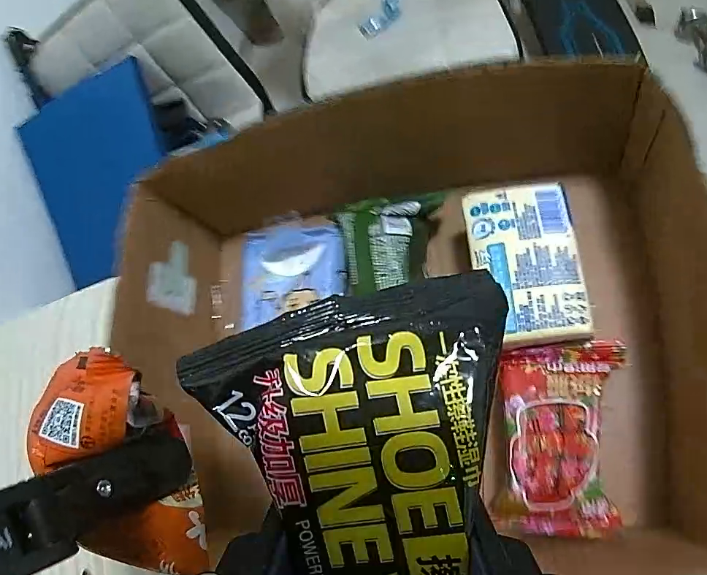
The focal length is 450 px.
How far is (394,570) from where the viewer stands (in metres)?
0.09

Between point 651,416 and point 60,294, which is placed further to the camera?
point 60,294

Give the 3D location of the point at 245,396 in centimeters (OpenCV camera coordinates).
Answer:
(-2.3, 2.3, 9.3)

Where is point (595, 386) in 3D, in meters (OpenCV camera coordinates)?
(0.128, 0.047, 0.212)

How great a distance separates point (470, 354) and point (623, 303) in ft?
0.67

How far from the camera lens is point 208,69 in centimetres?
75.9

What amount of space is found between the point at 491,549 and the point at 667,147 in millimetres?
200

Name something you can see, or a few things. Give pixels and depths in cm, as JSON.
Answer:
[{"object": "red pack", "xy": [556, 436], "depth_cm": 20.8}, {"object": "box", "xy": [702, 356], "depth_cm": 16.3}, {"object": "black wipes pack", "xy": [380, 473], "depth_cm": 8.6}]

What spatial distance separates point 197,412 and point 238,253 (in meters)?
0.13

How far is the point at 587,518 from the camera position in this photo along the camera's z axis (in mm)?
193

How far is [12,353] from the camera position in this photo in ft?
1.58

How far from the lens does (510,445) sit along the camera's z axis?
0.22 meters

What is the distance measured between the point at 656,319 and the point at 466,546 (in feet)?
0.67

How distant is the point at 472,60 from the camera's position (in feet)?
2.29

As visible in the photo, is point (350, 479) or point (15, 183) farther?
point (15, 183)

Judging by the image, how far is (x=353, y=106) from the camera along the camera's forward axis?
239mm

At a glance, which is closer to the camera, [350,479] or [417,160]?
[350,479]

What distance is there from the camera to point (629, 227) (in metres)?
0.24
